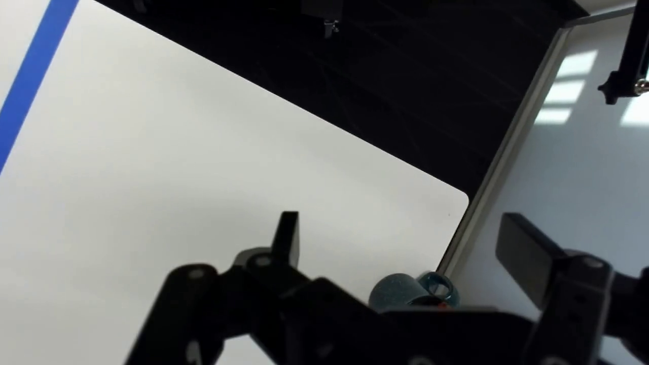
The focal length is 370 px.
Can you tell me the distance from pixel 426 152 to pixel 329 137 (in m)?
1.03

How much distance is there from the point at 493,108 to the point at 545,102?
19.5 cm

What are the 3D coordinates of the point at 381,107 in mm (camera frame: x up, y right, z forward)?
(287, 204, 1390)

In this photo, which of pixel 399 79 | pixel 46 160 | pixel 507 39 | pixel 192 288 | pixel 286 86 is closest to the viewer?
pixel 192 288

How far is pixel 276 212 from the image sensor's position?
52.8cm

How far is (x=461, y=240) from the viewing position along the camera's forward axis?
1579mm

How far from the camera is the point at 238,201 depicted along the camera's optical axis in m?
0.51

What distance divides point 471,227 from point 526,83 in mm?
646

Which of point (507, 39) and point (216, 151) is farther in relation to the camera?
point (507, 39)

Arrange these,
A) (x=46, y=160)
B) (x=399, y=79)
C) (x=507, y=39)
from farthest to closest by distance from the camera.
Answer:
(x=507, y=39)
(x=399, y=79)
(x=46, y=160)

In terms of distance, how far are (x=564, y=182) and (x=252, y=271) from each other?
4.743ft

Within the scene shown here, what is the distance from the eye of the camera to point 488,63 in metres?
1.48

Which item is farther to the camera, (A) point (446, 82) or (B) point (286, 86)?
(A) point (446, 82)

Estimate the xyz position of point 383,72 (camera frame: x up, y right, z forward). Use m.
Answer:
(0.412, 0.208, 1.366)

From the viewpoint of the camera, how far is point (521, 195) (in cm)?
141.7

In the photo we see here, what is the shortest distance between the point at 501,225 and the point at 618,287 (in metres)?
0.05

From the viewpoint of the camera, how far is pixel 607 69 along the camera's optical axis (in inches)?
51.67

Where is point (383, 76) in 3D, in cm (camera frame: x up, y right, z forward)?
(39.8, 20.9, 136.9)

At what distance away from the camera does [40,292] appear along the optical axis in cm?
46.1

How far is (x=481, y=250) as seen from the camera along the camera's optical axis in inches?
58.42

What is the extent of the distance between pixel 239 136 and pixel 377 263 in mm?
292

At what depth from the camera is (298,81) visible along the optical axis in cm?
128.4

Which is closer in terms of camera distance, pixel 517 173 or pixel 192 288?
pixel 192 288
